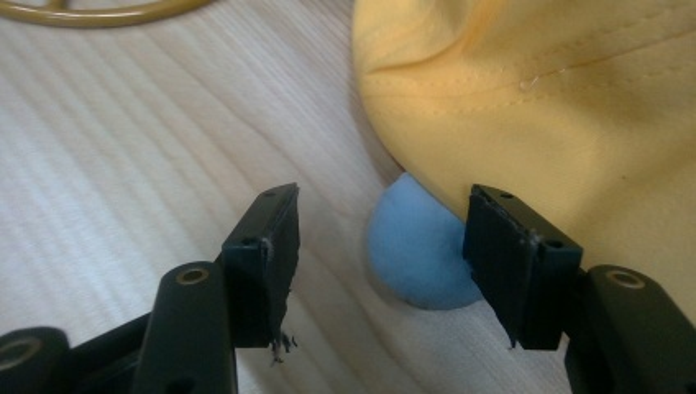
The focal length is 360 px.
more distant of the spot at (286,66) / the spot at (212,302) = The spot at (286,66)
nearer of the spot at (36,96) and the spot at (338,17) = The spot at (36,96)
the spot at (404,163) camera range = 11 centimeters
range to the spot at (274,76) = 13 centimeters
the spot at (281,40) distance from viewpoint = 14 centimeters
the spot at (212,302) ↔ the spot at (36,96) distance = 11 centimeters
